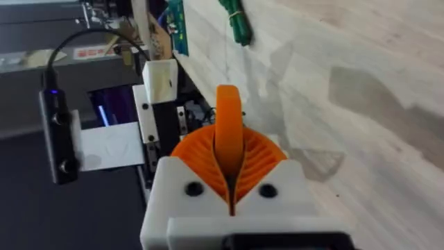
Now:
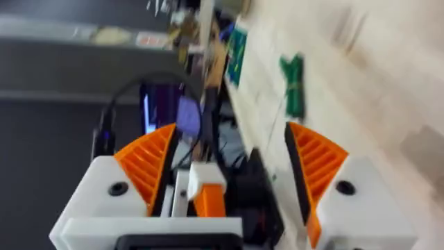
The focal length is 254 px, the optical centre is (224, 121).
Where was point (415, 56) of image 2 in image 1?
out of view
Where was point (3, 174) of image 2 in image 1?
out of view
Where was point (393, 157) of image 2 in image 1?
[331, 22]
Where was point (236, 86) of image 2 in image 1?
[186, 54]
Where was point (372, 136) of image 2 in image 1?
[311, 15]
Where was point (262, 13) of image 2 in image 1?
out of view
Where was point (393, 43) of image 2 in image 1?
out of view
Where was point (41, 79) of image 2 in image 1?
out of view
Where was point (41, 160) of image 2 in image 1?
out of view
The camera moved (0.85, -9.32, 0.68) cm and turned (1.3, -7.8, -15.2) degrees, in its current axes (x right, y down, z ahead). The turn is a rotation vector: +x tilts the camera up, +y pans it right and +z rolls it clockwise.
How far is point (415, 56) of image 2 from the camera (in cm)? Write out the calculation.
Match in image 1: out of view, so can't triangulate
Depth: about 21.9 cm
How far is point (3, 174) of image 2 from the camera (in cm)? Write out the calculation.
Match in image 1: out of view, so can't triangulate
Depth: about 194.7 cm
